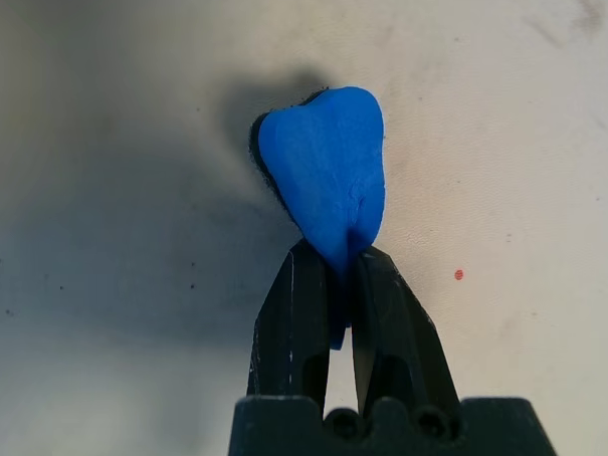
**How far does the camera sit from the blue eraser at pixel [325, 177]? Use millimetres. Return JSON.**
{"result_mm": 104}

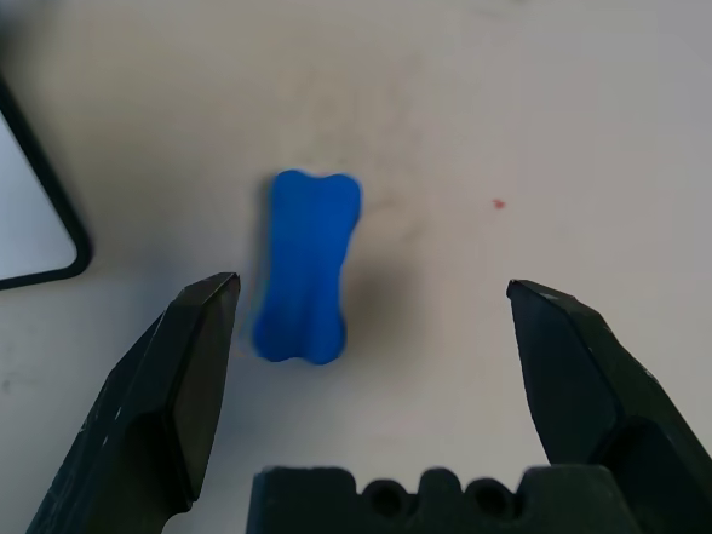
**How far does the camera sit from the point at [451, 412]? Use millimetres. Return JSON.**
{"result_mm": 161}

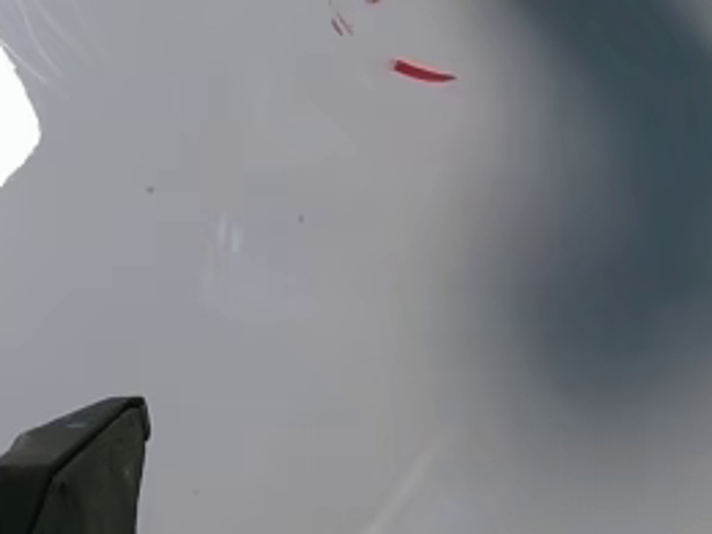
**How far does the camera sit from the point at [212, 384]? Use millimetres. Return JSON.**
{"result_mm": 91}

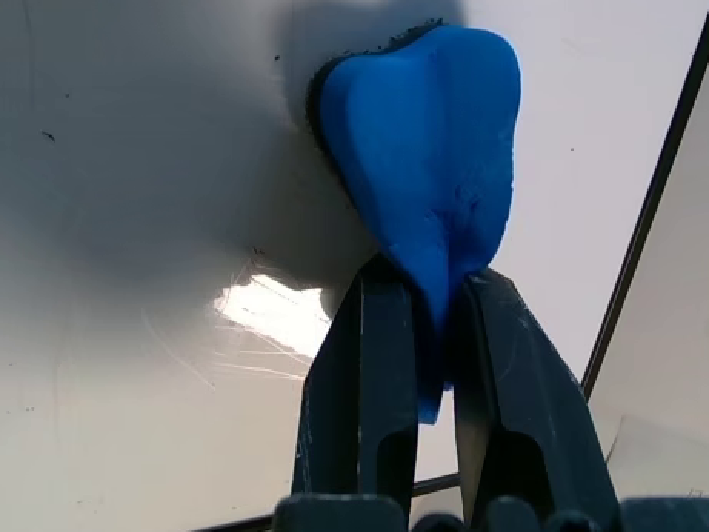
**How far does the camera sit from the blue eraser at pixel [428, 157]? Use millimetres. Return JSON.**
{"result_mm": 103}

